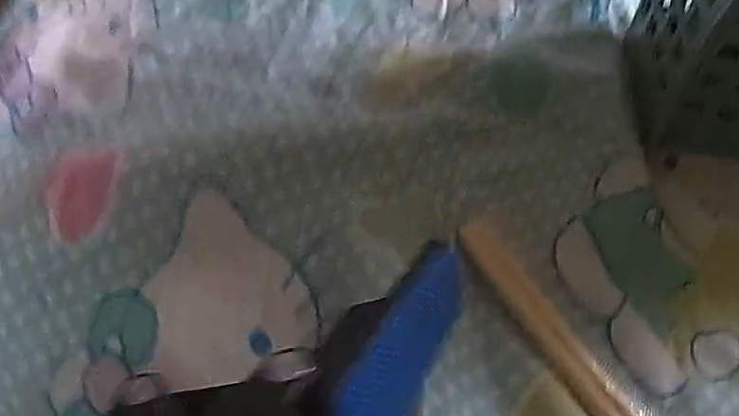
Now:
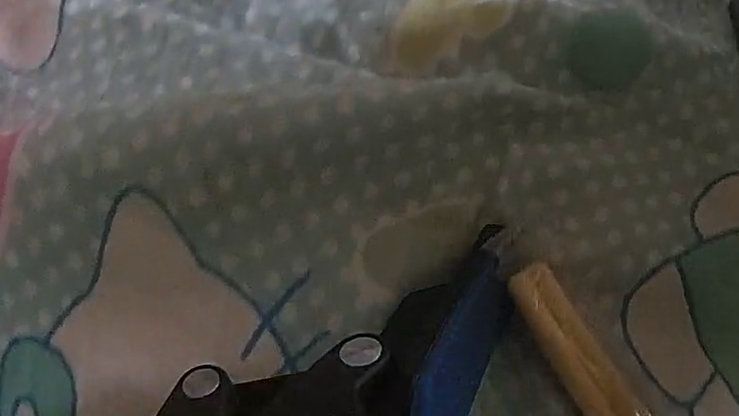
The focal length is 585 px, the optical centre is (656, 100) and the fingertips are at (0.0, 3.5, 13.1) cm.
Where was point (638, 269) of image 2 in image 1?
[556, 228]
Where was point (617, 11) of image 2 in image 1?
[525, 54]
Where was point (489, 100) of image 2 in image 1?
[440, 122]
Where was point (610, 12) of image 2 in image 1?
[520, 56]
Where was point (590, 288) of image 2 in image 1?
[527, 246]
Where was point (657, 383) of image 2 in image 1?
[580, 307]
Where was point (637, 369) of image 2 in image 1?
[565, 297]
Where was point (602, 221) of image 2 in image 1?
[529, 199]
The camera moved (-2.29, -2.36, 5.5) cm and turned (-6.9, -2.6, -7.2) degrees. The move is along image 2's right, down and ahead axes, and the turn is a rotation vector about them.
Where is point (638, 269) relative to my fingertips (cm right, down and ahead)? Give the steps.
Match in image 1: (556, 228)
Lens distortion: small
Without the rotation = (556, 228) rotated by (6.9, 2.6, 7.2) degrees = (574, 144)
Shift in y = 144 - 269 = -125 px
Pixels from centre = 144 - 100 = 44 px
Depth = (focal length * move down - pixels from centre * move ahead) / shift = (585 * (-2.36) - 44 * 5.5) / (-125) = (-1380.6 - 242) / (-125) = -1622.6 / (-125) = 13.0 cm
Right of the camera = (x - centre x) * depth / focal length = (638 - 656) * 13.0 / 585 = -0.4 cm
Down from the camera = (y - centre y) * depth / focal length = (269 - 100) * 13.0 / 585 = 3.8 cm
Offset = (right, down, depth) - fingertips = (-0.4, 3.8, 13.0) - (0.0, 3.5, 13.1) = (-0.4, 0.3, -0.1) cm
Would the fingertips close on that exact spot? yes
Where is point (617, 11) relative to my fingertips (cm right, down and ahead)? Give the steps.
Match in image 1: (525, 54)
Lens distortion: small
Without the rotation = (525, 54) rotated by (6.9, 2.6, 7.2) degrees = (562, -32)
Shift in x = 562 - 617 = -55 px
Pixels from centre = 562 - 656 = -94 px
Depth = (focal length * move right - pixels from centre * move ahead) / shift = (585 * (-2.29) - (-94) * 5.5) / (-55) = (-1339.65 - (-517)) / (-55) = -822.65 / (-55) = 15.0 cm
Right of the camera = (x - centre x) * depth / focal length = (617 - 656) * 15.0 / 585 = -1.0 cm
Down from the camera = (y - centre y) * depth / focal length = (11 - 100) * 15.0 / 585 = -2.3 cm
Offset = (right, down, depth) - fingertips = (-1.0, -2.3, 15.0) - (0.0, 3.5, 13.1) = (-1.0, -5.8, 1.9) cm
Would the fingertips close on that exact spot? no
